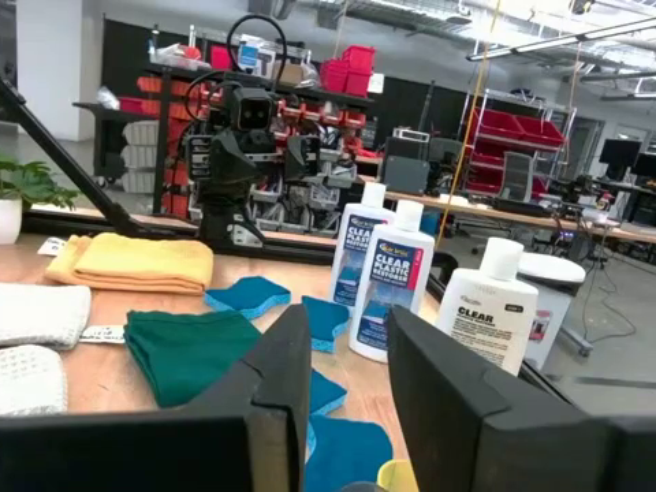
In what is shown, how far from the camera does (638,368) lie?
2.69m

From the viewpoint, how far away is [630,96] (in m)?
5.04

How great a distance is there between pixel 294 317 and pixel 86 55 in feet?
17.01

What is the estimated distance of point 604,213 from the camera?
284.2 centimetres

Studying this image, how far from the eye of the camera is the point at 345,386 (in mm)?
441

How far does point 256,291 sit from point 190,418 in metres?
0.57

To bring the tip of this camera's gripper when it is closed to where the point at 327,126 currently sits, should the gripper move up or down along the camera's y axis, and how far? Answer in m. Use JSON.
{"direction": "up", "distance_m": 0.652}

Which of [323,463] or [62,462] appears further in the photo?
[323,463]

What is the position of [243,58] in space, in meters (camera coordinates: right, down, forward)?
(-0.439, -0.976, 2.288)

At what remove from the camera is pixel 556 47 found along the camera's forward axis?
5.14m

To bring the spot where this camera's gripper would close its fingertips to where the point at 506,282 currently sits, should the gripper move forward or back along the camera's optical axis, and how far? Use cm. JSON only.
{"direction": "forward", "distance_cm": 24.2}

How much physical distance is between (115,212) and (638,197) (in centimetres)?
575.3

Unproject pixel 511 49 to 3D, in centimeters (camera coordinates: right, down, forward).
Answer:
(205.6, -219.9, 504.5)

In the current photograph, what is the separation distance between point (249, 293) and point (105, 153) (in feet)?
11.30

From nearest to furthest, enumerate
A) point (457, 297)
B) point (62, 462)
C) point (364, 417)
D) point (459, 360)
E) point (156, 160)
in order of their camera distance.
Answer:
point (62, 462)
point (459, 360)
point (457, 297)
point (364, 417)
point (156, 160)

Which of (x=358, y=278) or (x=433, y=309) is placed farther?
(x=433, y=309)

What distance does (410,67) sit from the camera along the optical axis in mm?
5072

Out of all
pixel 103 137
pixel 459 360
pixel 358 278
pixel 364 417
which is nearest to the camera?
pixel 459 360

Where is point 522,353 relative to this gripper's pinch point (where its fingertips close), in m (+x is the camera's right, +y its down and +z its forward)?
(0.151, 0.067, 0.253)

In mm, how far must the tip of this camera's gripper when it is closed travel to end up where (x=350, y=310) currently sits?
489

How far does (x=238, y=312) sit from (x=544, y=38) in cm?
560.3

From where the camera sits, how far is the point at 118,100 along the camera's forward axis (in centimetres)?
368.6

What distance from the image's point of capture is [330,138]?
92.59 inches

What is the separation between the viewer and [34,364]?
1.127 feet

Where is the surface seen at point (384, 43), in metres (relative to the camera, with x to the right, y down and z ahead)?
(0.629, -2.268, 4.988)

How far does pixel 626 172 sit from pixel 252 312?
18.196 feet
